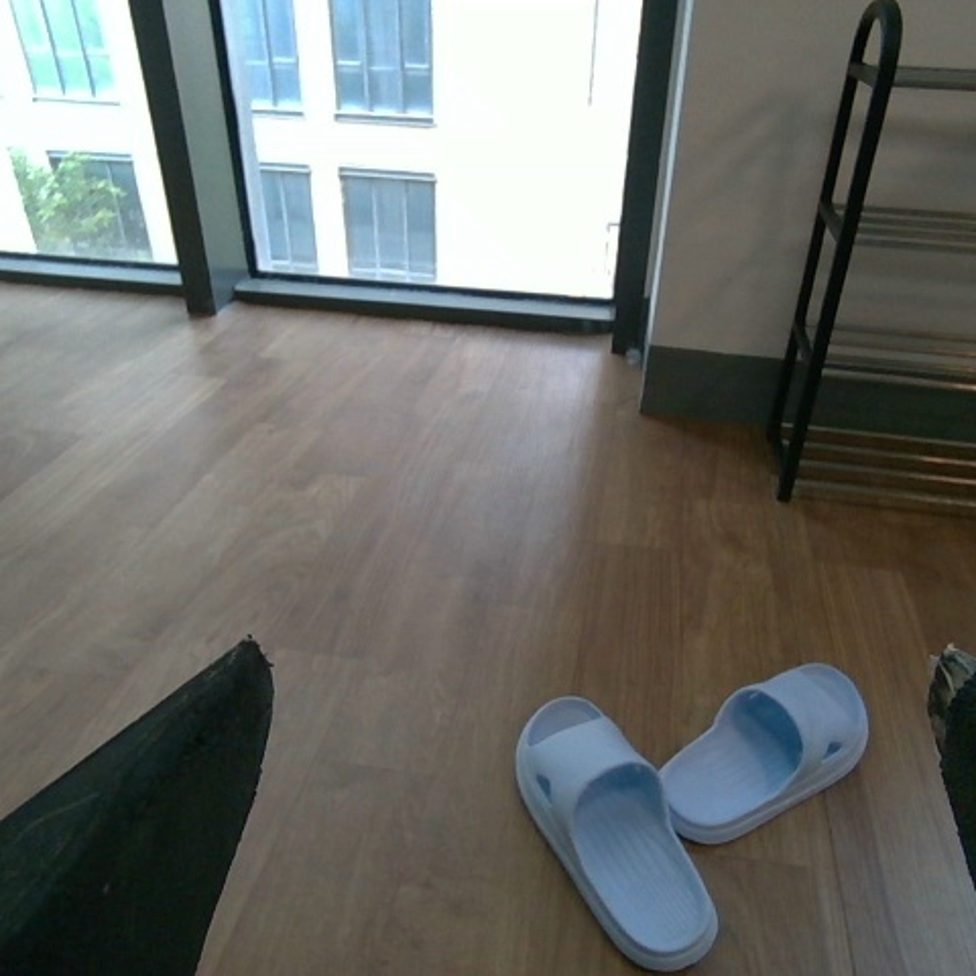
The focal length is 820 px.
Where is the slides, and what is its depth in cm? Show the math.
Pixel: (611, 830)
Edge pixels: (566, 869), (667, 804)
Apparent size = sqrt((667 - 566)^2 + (869 - 804)^2) = 120 px
Actual size: about 9.5 cm
Distance = focal length * actual size / apparent size = 820 * 9.5 / 120 = 64.9 cm
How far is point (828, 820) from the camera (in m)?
0.677
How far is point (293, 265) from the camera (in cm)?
188.6
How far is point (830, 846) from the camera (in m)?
0.656
